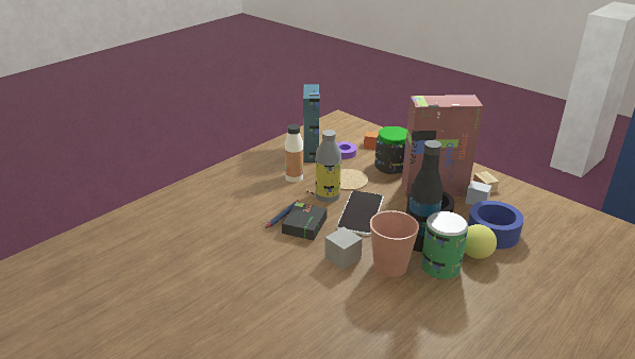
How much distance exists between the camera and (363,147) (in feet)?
4.979

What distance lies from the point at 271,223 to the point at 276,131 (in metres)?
1.797

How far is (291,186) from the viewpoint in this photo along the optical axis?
1.345 m

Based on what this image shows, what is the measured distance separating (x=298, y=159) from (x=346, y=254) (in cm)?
33.4

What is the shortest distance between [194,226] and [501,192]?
712 mm

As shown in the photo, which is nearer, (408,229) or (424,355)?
(424,355)

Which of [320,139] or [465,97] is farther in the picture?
[320,139]

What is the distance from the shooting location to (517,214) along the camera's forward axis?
1.175 m

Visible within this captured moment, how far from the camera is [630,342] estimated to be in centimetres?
95.2

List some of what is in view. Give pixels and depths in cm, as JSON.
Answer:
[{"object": "coaster", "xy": [352, 180], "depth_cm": 136.5}, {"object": "bottle", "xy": [427, 190], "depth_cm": 106.7}, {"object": "cup", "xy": [393, 249], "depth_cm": 102.7}, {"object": "block", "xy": [478, 192], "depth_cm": 126.4}]

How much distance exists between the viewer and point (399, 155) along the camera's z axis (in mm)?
1364

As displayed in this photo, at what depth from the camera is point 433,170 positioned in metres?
1.057

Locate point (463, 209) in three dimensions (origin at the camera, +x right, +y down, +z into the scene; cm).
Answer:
(32.4, 6.7, 127.0)

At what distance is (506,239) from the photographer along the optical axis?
1.142 meters

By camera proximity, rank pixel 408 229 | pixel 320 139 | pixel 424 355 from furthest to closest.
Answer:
pixel 320 139 → pixel 408 229 → pixel 424 355

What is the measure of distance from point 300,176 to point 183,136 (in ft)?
5.541

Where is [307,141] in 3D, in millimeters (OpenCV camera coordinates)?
(-25, -96, 1412)

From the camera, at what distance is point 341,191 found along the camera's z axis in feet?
4.355
